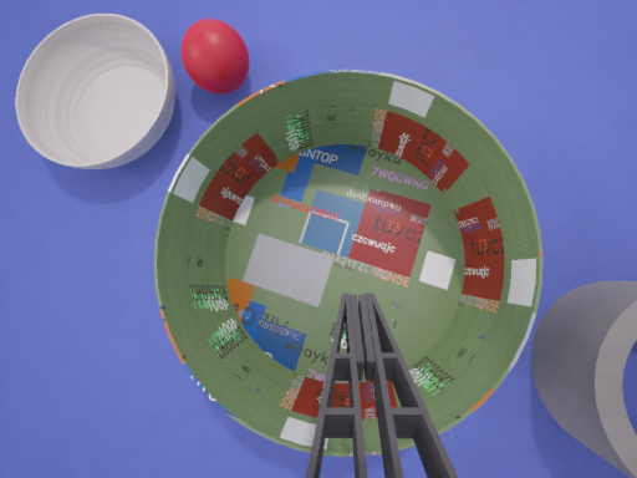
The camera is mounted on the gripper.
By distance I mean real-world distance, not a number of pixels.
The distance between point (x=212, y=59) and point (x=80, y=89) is 5 inches.
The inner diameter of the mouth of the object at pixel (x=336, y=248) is 6 inches.
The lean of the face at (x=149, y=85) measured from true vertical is 90 degrees.
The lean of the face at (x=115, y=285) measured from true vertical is 90 degrees.
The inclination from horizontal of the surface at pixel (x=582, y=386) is 90 degrees.
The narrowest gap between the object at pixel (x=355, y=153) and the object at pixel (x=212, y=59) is 2 inches.
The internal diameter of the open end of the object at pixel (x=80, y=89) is 4 inches.
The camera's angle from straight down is 9 degrees.
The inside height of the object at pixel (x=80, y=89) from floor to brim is 1 inch.
